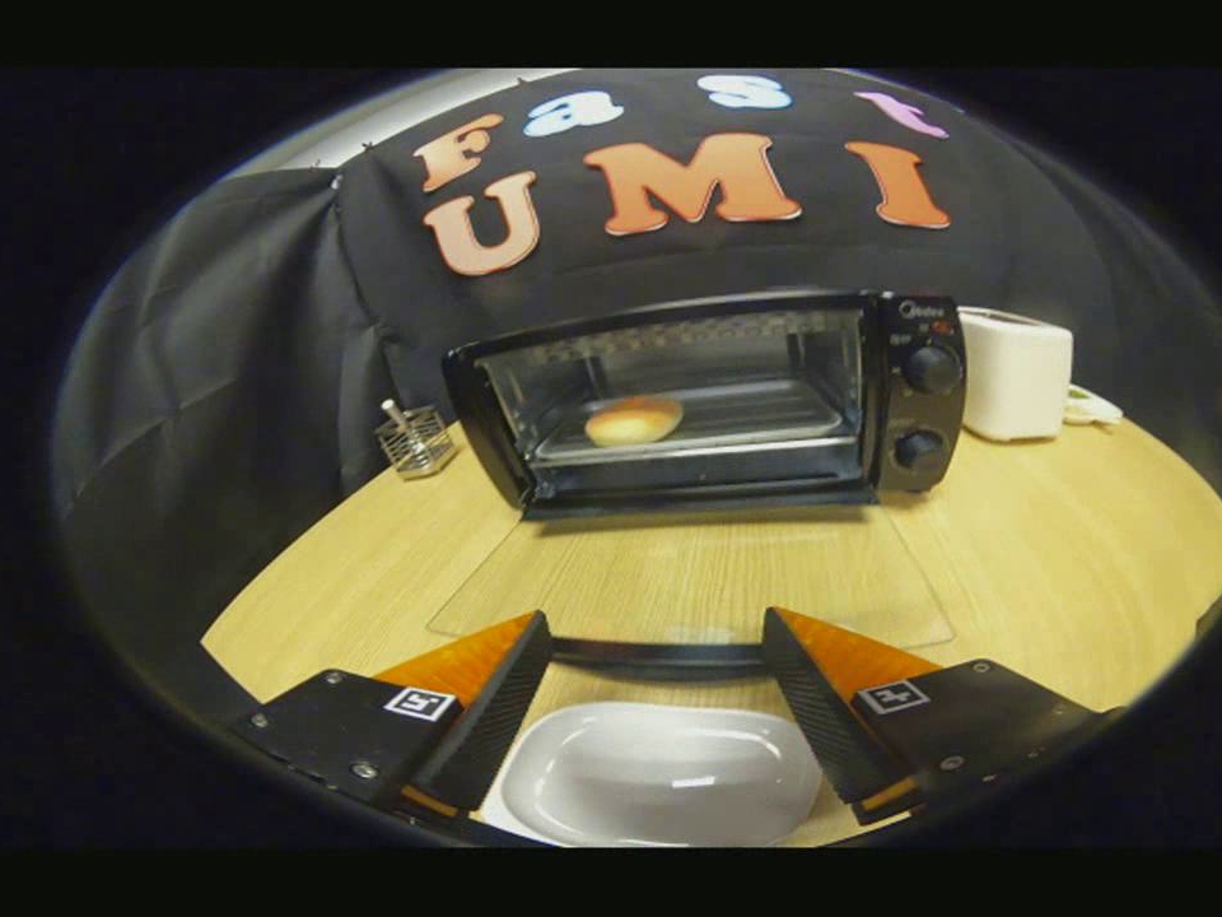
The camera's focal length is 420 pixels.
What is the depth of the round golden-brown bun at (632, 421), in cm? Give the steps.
Actual size ≈ 8.8 cm
Endpoints: (584, 426), (682, 416)
Apparent size = √((682 - 584)² + (426 - 416)²) = 99 px
Depth = focal length × actual size / apparent size = 420 × 8.8 / 99 = 37.3 cm
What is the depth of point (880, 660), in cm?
9.7
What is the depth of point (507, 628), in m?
0.135
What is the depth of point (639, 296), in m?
0.727
